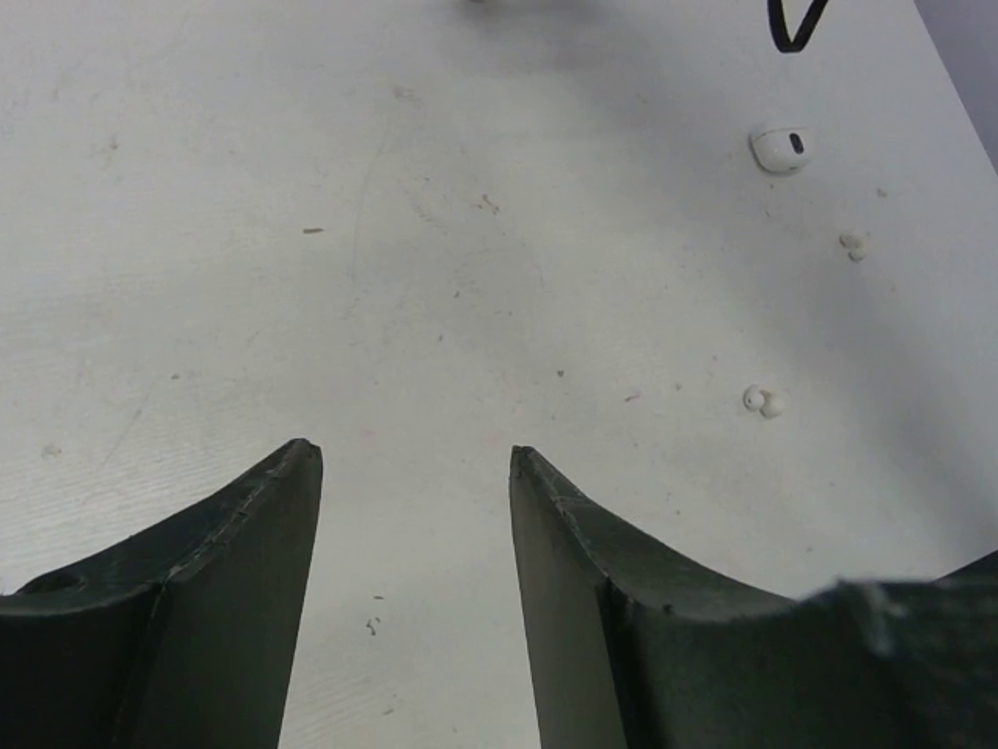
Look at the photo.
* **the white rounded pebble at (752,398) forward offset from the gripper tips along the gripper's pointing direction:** 226 millimetres
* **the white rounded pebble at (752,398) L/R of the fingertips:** right
